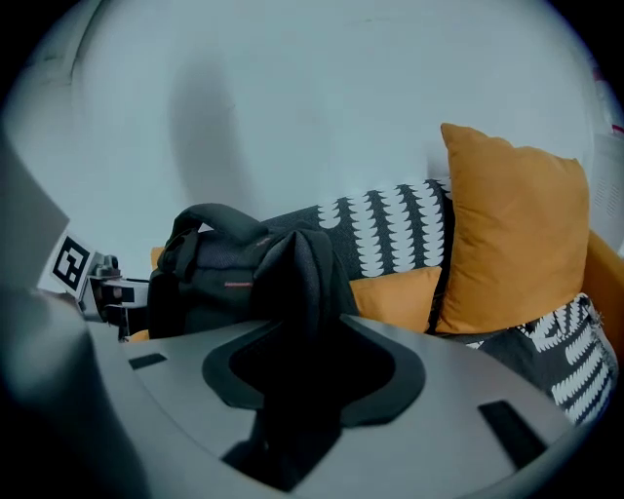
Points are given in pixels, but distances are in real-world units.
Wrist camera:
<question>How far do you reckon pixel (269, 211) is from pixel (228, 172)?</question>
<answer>6.0 inches.</answer>
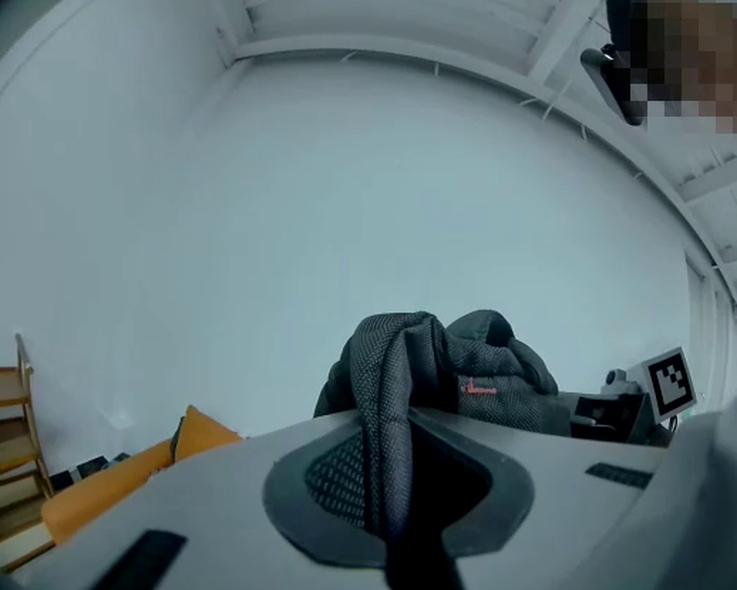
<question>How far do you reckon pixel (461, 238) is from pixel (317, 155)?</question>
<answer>26.9 inches.</answer>
